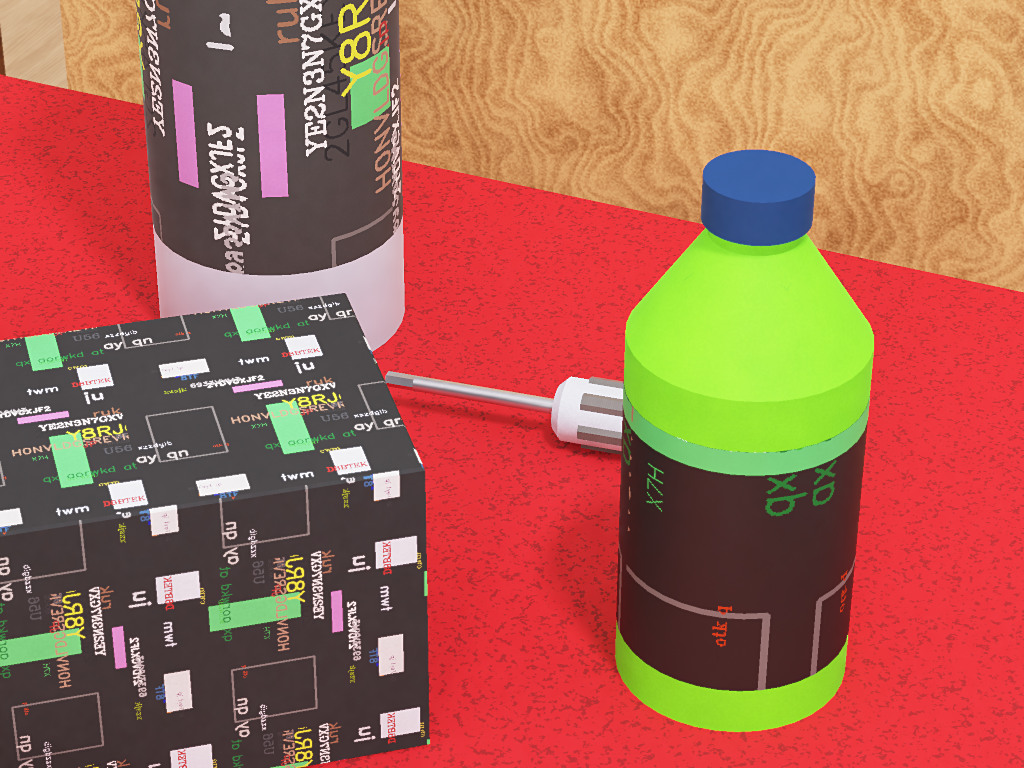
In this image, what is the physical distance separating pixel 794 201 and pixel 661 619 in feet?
0.433

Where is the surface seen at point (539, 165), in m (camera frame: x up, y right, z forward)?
(0.104, 0.013, 1.272)

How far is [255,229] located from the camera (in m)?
0.900

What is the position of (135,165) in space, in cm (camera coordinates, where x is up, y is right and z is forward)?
(8.6, -14.9, 106.0)

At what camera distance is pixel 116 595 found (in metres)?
0.707

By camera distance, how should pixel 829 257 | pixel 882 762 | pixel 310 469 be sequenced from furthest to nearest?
pixel 829 257 > pixel 882 762 > pixel 310 469

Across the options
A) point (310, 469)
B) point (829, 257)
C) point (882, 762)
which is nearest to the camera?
point (310, 469)

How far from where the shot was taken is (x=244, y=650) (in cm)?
72.9

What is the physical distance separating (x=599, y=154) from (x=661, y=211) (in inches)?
1.55

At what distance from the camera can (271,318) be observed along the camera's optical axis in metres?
0.777

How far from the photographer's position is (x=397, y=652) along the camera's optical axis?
74.4 centimetres

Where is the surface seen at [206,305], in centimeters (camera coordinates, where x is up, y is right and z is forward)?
(2.7, -10.5, 92.3)

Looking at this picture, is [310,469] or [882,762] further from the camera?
[882,762]

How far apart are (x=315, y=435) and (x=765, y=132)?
1.740 feet

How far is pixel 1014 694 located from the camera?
785 mm

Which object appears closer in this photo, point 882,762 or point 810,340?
point 810,340

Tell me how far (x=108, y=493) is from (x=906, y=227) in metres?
0.587

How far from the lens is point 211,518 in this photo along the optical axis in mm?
703

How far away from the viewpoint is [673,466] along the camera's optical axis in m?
0.730

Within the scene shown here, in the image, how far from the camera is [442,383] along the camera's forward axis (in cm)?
90.0

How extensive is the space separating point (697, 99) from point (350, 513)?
0.545 metres

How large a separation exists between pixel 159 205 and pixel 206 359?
0.174 meters
